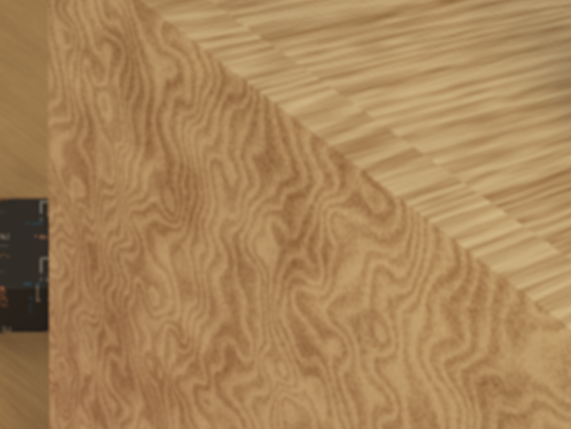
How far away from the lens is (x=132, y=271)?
348mm

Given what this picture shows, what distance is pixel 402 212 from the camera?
244 mm

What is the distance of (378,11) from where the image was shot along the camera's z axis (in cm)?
31.7

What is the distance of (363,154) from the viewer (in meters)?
0.26

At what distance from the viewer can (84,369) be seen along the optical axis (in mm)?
394
